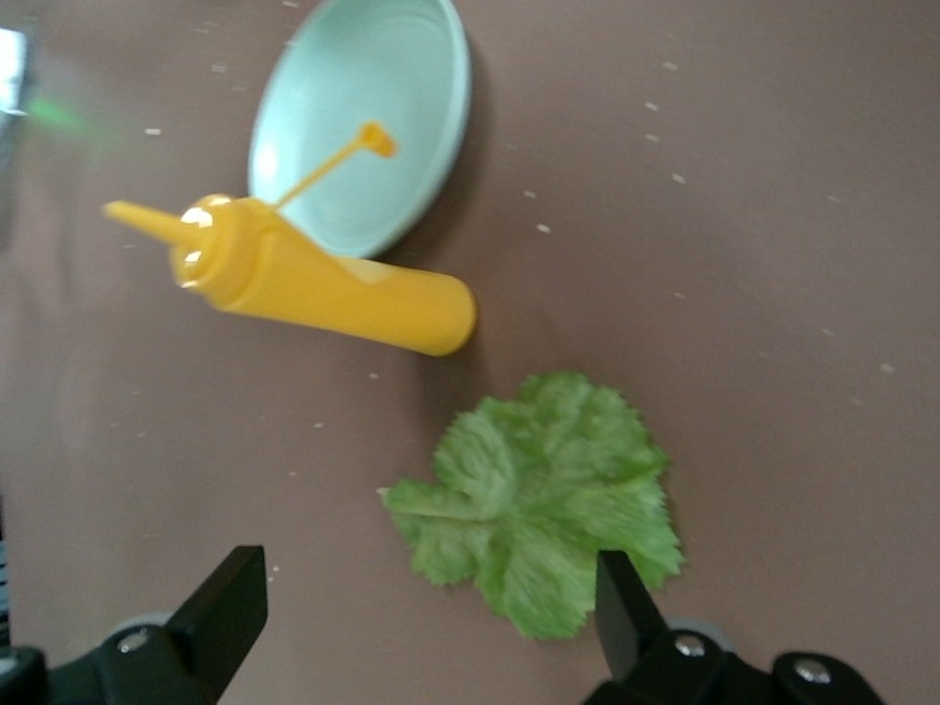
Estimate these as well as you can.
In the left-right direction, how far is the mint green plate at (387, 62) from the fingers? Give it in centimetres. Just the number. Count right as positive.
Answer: -4.6
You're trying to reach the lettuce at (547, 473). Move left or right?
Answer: right
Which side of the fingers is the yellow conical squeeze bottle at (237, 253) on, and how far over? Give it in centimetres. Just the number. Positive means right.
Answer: -7.3
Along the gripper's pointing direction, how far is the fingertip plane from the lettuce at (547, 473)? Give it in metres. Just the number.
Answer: 0.107
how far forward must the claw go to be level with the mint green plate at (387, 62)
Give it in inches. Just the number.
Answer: 9.7
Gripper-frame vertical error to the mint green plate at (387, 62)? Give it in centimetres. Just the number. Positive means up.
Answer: 23.1
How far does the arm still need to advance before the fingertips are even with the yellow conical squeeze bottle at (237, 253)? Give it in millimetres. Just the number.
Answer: 50
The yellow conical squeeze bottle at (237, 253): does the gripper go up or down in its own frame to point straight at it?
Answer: up
